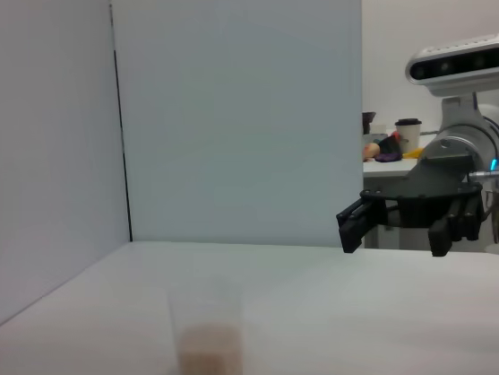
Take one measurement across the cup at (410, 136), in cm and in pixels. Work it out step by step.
Real size: about 11.4 cm
Edge pixels: (407, 119), (413, 149)
Size in pixels = sqrt((413 - 407)^2 + (149 - 119)^2) = 31 px
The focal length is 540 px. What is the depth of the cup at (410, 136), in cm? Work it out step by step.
Depth = focal length * real size / size in pixels = 540 * 11.4 / 31 = 198.6 cm
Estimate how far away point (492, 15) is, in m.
2.160
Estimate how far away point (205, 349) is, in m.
0.490
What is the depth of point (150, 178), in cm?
93.0
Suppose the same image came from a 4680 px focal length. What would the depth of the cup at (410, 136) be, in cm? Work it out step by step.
Depth = focal length * real size / size in pixels = 4680 * 11.4 / 31 = 1721.0 cm
